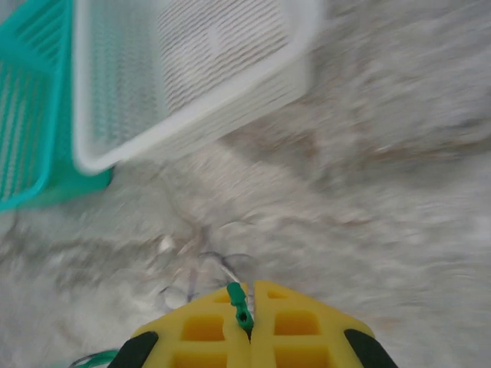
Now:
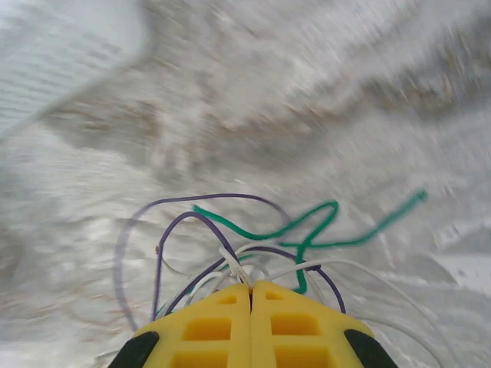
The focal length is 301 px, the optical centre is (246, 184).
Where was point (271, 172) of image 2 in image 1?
[417, 189]
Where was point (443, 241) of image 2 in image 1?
out of view
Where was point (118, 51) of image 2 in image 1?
[293, 94]
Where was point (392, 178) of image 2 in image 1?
out of view
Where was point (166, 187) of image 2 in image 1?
[325, 196]
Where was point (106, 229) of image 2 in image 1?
[274, 225]
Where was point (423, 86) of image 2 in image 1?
out of view
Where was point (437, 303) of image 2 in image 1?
out of view
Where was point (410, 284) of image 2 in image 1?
out of view
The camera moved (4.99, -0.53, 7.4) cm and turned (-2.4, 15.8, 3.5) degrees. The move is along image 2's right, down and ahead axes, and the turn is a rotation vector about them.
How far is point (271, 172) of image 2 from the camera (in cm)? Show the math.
Match in image 1: (417, 189)
Lens distortion: small
Corrected for the turn = (417, 189) rotated by (2.4, -15.8, -3.5) degrees = (320, 169)
Disparity in x = 320 - 271 = 49 px
Pixels from centre = 320 - 246 = 74 px
Depth = (focal length * move right - pixels from centre * move ahead) / disparity = (301 * 4.99 - 74 * 7.4) / 49 = (1501.99 - 547.6) / 49 = 954.39 / 49 = 19.5 cm
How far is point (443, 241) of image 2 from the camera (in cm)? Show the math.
Match in image 1: out of view, so can't triangulate
Depth by eye ~ 15.5 cm
